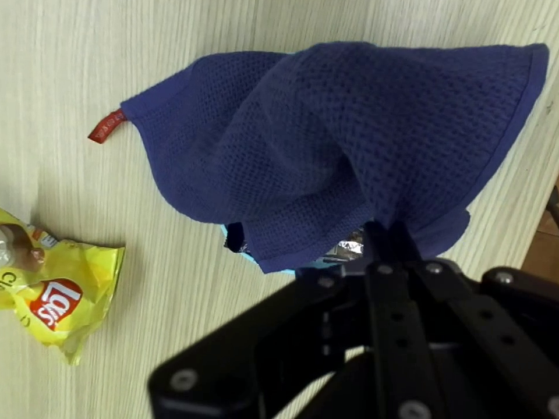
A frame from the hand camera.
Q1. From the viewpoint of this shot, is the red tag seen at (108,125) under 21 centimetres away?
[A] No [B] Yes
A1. A

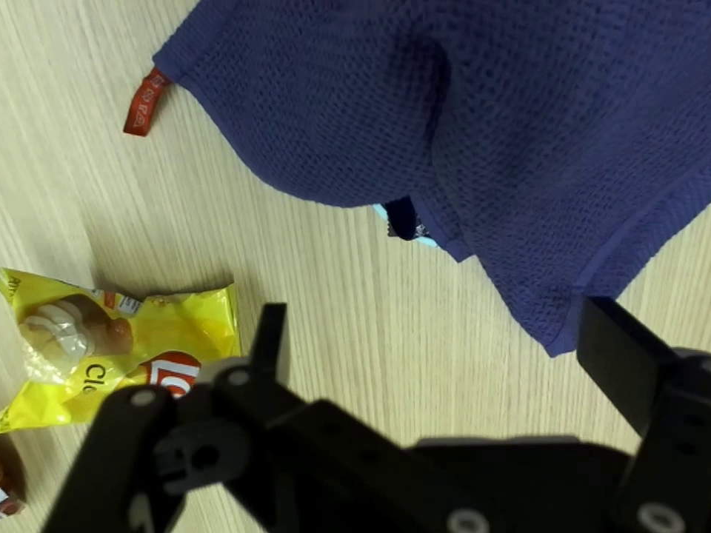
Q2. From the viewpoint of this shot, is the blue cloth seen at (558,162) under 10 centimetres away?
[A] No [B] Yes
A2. A

